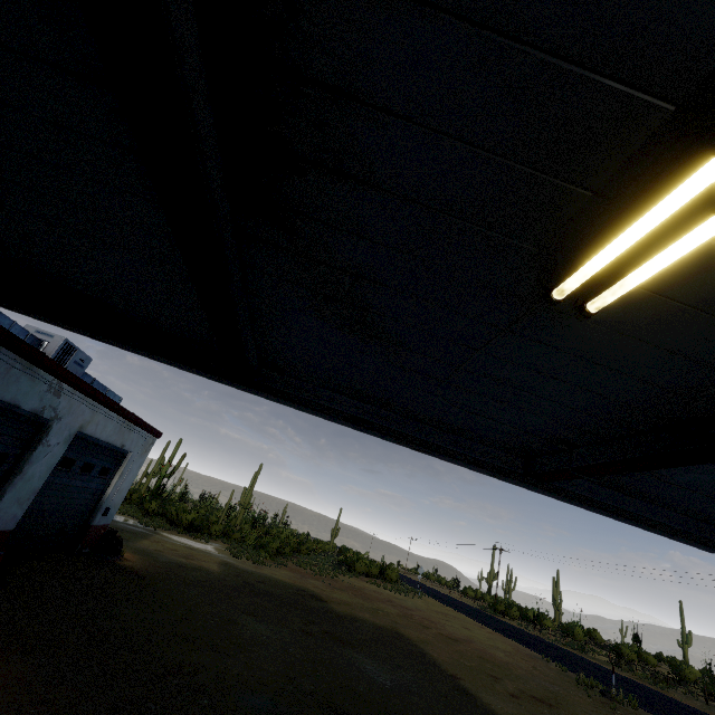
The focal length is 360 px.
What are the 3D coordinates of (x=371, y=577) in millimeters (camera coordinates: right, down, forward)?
(1486, 23354, 38031)

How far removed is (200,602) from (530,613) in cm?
5700

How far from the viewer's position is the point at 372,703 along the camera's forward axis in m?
7.66

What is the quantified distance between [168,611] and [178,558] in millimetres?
9019

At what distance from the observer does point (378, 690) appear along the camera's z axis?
27.5ft

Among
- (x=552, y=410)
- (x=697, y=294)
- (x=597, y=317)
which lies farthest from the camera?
(x=552, y=410)

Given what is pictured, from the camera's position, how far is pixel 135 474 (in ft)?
43.3

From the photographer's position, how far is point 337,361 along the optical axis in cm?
347

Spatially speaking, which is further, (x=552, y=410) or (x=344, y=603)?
(x=344, y=603)

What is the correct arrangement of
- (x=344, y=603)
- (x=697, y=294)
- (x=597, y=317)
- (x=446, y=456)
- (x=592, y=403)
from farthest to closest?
(x=344, y=603), (x=446, y=456), (x=592, y=403), (x=597, y=317), (x=697, y=294)

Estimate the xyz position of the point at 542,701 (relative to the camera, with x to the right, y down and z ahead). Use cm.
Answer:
(634, 1177, 1225)

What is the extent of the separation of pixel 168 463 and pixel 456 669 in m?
35.5

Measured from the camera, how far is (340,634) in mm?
12625

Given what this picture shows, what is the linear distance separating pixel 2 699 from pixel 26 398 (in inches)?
196

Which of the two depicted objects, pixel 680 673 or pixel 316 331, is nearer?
pixel 316 331

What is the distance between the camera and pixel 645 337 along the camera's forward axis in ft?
6.55

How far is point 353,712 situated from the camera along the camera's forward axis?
698 centimetres

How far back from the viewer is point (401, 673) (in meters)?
10.4

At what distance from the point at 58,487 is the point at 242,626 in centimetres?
625

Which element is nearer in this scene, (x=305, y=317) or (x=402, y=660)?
(x=305, y=317)

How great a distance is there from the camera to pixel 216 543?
96.9ft

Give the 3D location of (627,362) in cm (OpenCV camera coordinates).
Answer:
(168, 3, 223)

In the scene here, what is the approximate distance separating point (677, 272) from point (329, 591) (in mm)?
25366
